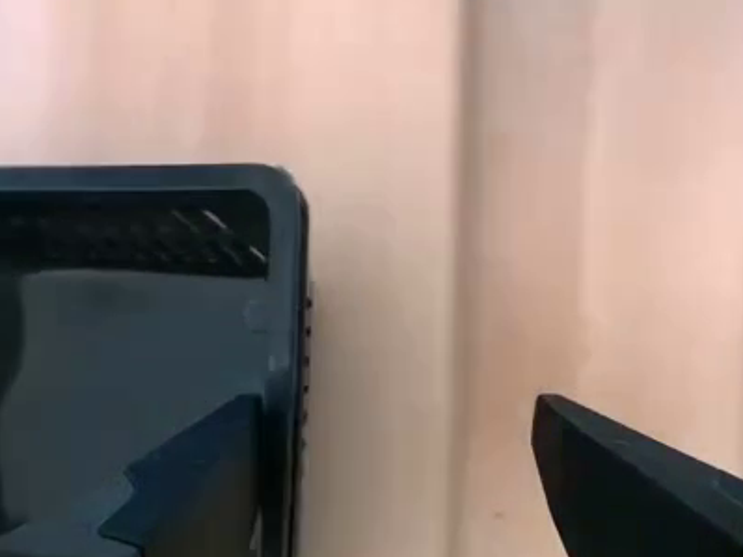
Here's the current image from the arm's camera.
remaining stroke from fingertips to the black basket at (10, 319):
7.9 centimetres
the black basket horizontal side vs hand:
left
